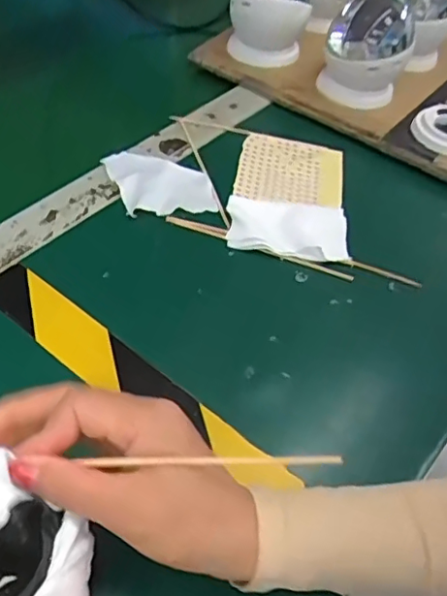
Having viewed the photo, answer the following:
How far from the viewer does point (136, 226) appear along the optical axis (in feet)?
1.506

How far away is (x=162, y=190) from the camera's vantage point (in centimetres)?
47.2

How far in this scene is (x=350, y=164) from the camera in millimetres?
566

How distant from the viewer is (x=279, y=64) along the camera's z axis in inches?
25.49

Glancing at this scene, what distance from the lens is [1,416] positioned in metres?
0.248

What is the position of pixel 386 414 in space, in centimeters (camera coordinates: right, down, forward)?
(19.2, 13.9, 70.1)

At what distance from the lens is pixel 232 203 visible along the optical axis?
47.8cm

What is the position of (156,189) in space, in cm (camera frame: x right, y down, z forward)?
(-5.4, -8.5, 46.9)

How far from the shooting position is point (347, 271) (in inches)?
17.92

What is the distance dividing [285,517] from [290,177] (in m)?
0.344

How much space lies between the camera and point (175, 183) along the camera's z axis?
0.484 metres

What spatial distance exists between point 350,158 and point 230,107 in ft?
0.419

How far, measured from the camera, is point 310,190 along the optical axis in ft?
1.696

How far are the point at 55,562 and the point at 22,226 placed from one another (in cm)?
28.5

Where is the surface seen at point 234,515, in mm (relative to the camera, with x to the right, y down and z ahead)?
(5, 91, 237)

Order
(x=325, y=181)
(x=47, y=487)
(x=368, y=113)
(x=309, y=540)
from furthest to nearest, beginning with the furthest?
(x=368, y=113) > (x=325, y=181) > (x=309, y=540) > (x=47, y=487)

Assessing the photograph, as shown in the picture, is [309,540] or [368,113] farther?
[368,113]

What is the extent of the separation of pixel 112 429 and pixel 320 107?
0.452m

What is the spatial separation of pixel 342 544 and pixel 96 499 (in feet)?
0.363

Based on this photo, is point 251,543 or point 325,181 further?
point 325,181

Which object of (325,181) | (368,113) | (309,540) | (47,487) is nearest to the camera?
(47,487)

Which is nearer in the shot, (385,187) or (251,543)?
(251,543)

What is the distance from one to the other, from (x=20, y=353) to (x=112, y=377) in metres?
0.062
